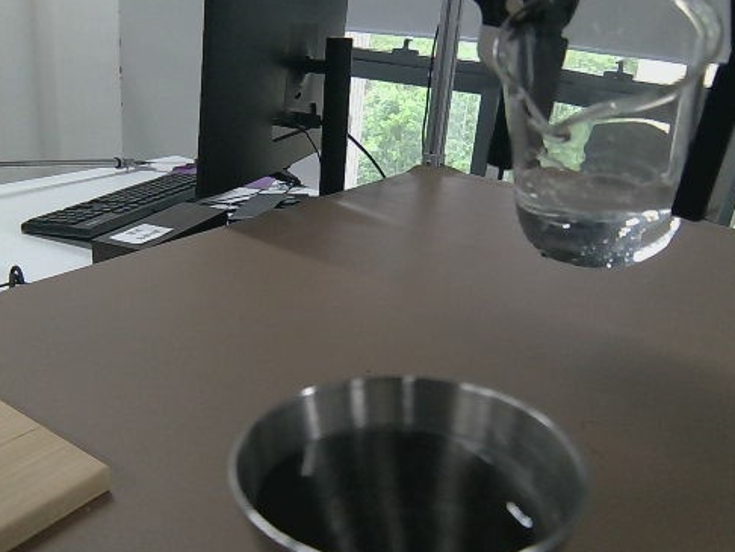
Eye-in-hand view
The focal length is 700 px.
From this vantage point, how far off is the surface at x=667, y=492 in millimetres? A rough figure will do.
The z-distance from the camera to the surface at x=667, y=492 is 465mm.

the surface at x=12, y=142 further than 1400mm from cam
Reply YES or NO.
YES

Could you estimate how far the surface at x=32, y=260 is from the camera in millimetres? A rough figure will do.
The camera sees the surface at x=32, y=260 at a depth of 983mm.

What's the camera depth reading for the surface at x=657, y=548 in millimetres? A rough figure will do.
The picture puts the surface at x=657, y=548 at a depth of 412mm.

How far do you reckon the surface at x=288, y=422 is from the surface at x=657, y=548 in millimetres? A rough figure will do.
The estimated distance from the surface at x=657, y=548 to the surface at x=288, y=422 is 378mm.

